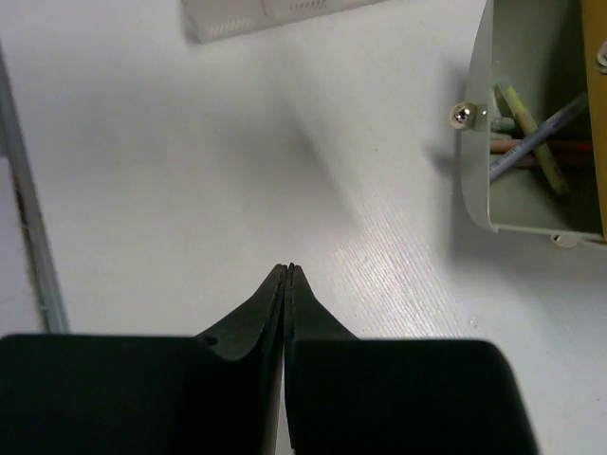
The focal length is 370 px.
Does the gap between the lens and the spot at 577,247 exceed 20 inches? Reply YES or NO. NO
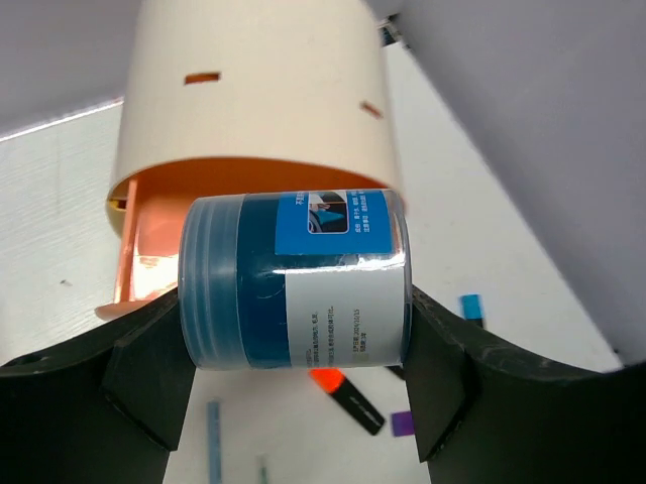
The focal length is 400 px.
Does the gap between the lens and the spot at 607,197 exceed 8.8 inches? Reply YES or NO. YES
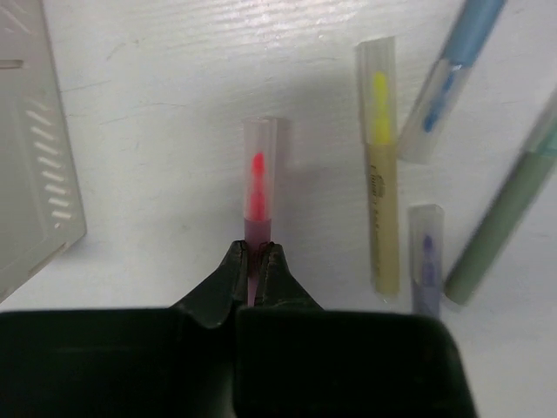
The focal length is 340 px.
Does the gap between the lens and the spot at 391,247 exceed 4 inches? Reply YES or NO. YES
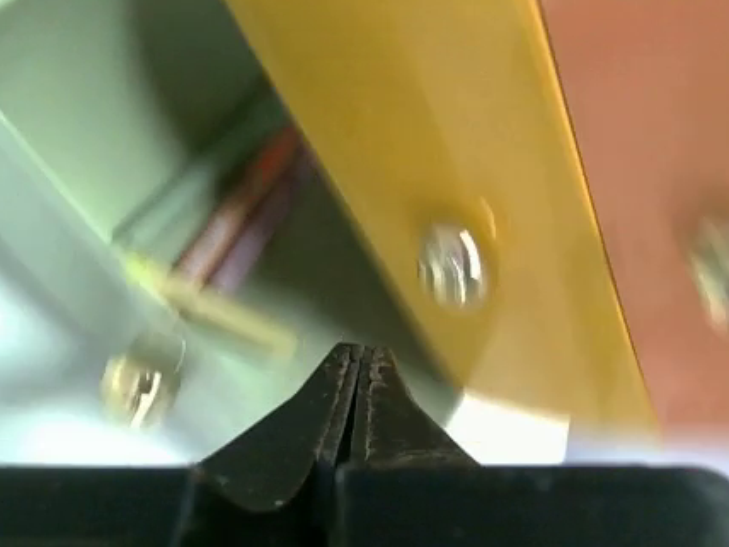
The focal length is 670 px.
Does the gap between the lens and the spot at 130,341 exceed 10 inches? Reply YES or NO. NO
